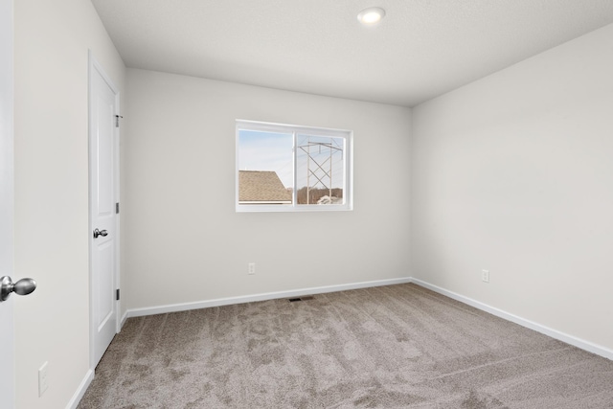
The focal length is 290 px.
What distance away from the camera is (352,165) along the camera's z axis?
3.93m

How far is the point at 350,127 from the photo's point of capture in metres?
3.91

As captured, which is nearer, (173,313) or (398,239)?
(173,313)

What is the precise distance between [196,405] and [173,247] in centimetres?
177

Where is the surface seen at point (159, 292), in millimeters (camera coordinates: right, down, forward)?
(-1541, 924, 3084)

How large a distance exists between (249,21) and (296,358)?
256 cm

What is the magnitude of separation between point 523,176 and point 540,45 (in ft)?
3.74

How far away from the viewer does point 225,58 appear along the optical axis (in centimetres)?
278

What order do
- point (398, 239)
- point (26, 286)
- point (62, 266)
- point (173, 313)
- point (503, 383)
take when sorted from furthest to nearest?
point (398, 239) → point (173, 313) → point (503, 383) → point (62, 266) → point (26, 286)

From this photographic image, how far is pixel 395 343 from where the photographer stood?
2457mm

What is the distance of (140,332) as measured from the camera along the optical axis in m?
2.62

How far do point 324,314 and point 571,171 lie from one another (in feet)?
8.34

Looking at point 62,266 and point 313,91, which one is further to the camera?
point 313,91

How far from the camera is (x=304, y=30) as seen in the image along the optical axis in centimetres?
230

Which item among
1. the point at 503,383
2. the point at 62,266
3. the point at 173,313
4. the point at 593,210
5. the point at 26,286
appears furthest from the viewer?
the point at 173,313

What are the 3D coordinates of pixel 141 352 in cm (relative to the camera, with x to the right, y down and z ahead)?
(-128, 115, 228)

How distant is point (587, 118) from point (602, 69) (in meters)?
0.36

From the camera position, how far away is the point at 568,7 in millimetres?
2023

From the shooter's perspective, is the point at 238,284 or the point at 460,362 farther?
the point at 238,284

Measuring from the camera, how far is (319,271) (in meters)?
3.75

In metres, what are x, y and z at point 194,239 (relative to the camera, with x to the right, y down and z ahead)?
(-1.21, 0.39, 3.20)

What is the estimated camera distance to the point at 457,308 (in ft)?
10.6

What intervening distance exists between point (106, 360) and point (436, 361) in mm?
2426
